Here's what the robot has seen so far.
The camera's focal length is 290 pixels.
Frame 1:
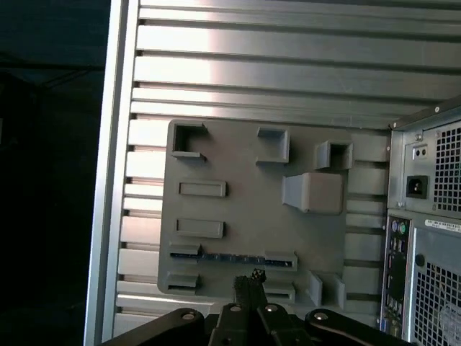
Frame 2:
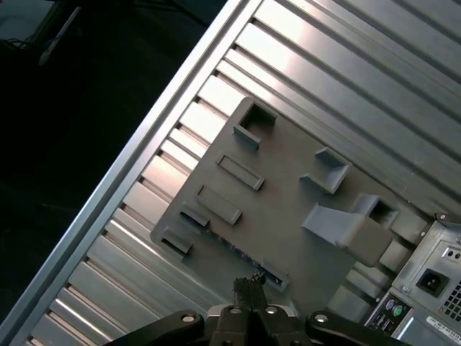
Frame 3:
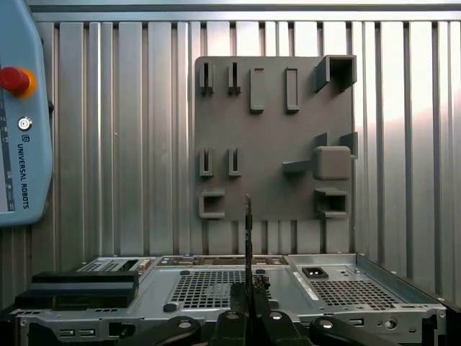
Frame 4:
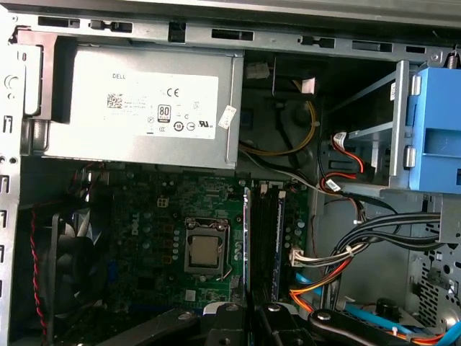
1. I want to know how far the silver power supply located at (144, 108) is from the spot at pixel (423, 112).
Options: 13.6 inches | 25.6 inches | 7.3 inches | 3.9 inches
7.3 inches
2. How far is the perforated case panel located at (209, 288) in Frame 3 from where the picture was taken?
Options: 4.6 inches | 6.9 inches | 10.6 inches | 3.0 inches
10.6 inches
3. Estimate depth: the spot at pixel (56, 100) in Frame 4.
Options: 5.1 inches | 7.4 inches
7.4 inches
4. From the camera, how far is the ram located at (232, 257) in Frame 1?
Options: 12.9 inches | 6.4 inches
12.9 inches
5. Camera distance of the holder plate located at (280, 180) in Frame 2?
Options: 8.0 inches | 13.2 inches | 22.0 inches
13.2 inches
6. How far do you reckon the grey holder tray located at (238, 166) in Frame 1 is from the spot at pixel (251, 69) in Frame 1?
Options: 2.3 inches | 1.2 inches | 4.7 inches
4.7 inches
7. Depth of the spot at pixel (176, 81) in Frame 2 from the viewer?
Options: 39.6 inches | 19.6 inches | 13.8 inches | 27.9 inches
13.8 inches
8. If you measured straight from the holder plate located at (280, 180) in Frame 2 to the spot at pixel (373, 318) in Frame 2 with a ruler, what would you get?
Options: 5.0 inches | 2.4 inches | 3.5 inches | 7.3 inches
7.3 inches
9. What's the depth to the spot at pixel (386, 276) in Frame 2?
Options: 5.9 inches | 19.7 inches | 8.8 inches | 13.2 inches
13.2 inches
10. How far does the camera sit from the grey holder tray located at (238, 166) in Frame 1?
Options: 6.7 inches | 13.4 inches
13.4 inches
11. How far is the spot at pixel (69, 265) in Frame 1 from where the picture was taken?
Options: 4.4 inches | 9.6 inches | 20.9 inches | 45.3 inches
45.3 inches
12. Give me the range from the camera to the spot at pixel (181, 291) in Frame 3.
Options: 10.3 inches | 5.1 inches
10.3 inches
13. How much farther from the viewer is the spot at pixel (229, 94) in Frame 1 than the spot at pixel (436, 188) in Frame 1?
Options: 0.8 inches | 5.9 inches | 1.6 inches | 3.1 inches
3.1 inches
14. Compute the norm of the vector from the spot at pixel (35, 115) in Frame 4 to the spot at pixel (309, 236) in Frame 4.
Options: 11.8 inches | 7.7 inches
11.8 inches
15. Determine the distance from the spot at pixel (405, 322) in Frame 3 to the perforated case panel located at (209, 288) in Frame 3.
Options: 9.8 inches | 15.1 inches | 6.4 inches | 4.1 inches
6.4 inches
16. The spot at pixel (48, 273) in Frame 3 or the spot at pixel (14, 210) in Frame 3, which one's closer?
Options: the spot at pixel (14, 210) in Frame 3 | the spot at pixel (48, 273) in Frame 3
the spot at pixel (48, 273) in Frame 3
